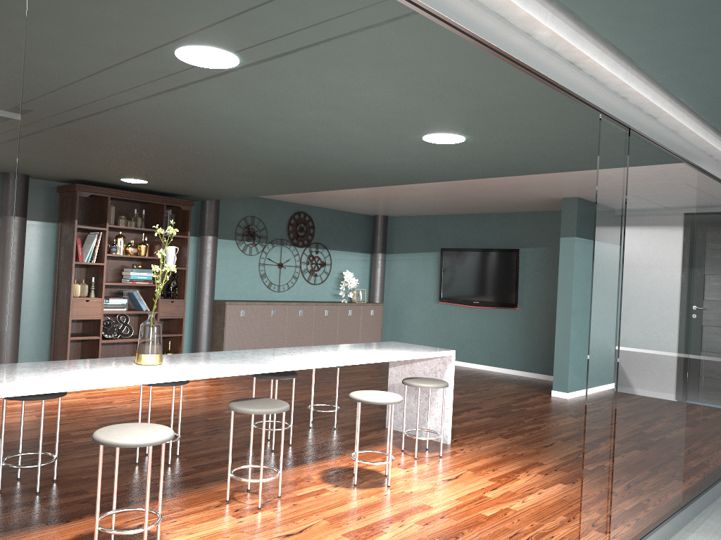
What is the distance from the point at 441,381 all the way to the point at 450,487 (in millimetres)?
853

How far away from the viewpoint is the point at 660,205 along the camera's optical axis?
2.88m

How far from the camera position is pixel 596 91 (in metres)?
2.27

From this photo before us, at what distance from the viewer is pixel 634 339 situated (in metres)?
2.69

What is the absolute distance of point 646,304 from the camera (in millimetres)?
2777

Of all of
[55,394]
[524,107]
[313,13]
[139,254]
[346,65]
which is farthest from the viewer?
[139,254]

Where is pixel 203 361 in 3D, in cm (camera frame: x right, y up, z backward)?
(-86, -50, -340)

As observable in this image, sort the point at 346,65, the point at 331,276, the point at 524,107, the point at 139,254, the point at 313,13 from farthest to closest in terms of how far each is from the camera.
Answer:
the point at 331,276 > the point at 139,254 > the point at 524,107 > the point at 346,65 > the point at 313,13

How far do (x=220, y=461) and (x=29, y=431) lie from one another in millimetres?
1504

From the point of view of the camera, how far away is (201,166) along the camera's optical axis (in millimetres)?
5075

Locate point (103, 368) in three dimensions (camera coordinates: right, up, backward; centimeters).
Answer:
(-123, -47, -299)

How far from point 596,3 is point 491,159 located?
233cm

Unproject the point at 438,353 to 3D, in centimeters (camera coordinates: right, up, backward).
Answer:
(56, -60, -452)

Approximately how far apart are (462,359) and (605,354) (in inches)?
263

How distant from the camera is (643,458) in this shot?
2.81 meters

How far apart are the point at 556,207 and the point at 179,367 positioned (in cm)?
596

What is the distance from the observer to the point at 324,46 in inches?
88.8

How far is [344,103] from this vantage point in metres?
2.99

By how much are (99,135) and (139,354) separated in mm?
1664

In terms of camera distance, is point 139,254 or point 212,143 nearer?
point 212,143

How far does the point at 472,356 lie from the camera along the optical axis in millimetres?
8945

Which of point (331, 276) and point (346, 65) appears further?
point (331, 276)
